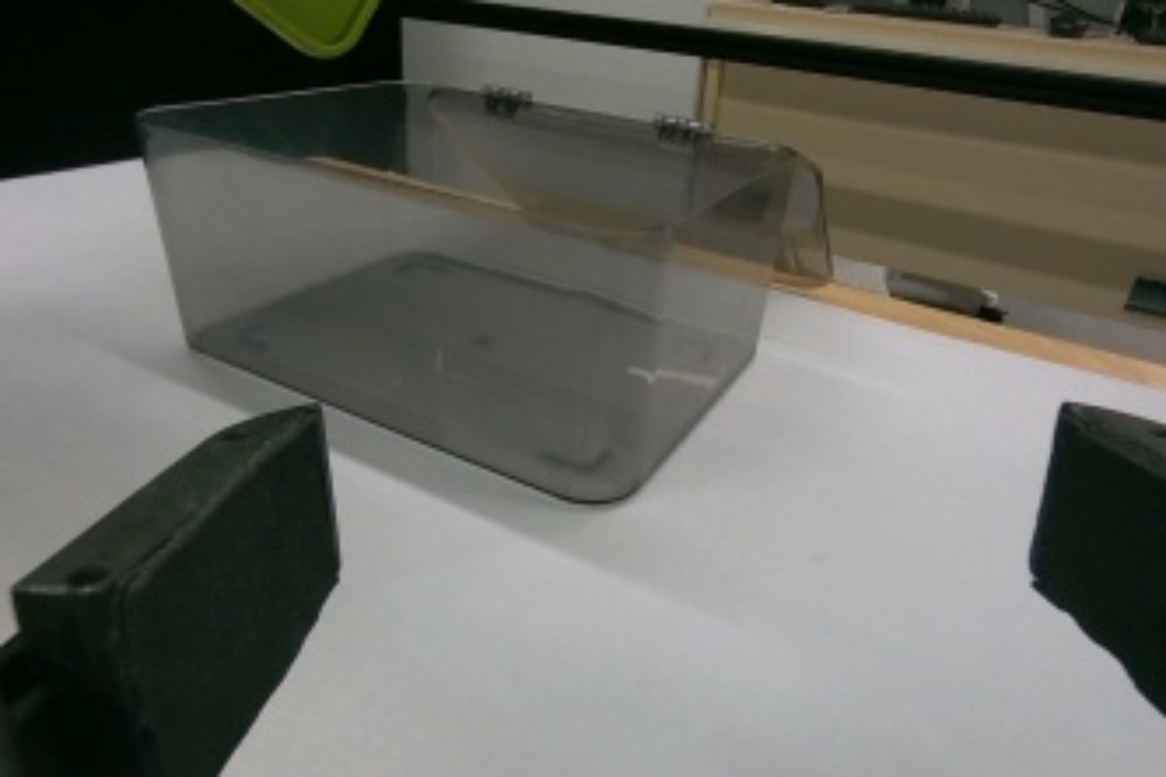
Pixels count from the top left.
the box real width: 254 mm
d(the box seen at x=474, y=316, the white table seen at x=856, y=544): 148 mm
